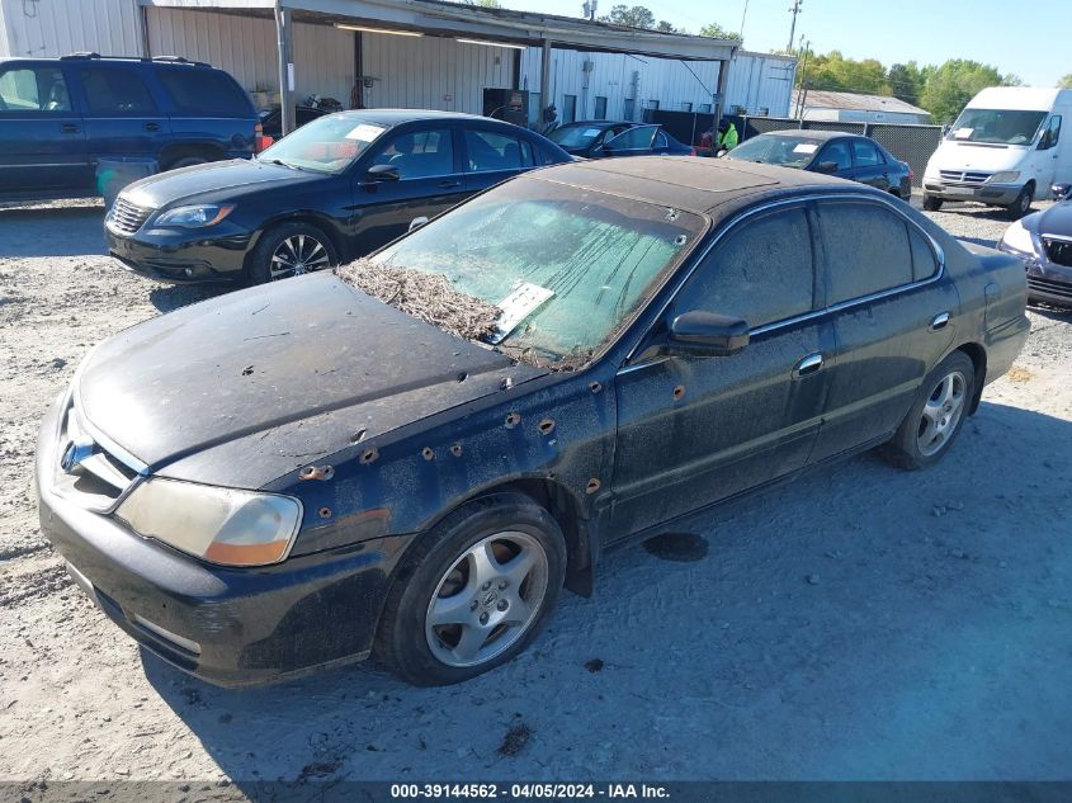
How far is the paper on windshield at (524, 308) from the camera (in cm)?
339.6
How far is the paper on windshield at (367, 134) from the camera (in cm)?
764.5
